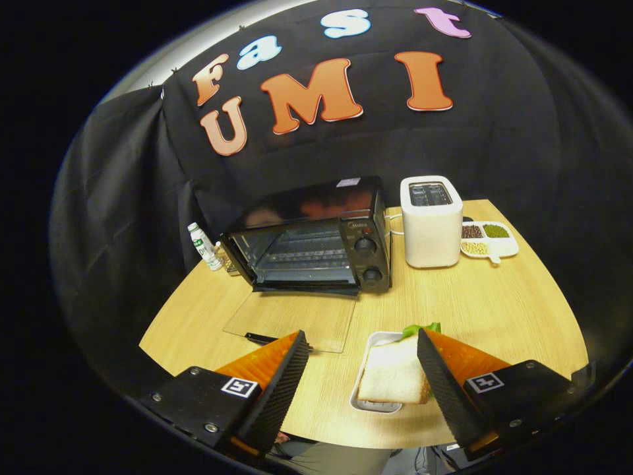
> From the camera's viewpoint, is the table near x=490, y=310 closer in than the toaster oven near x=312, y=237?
Yes
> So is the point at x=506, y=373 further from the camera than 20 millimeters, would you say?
Yes
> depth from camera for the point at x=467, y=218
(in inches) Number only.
19.3
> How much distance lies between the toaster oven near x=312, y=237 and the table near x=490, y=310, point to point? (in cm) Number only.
46.2
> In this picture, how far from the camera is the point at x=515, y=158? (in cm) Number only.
44.8
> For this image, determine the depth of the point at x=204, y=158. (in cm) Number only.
88.9
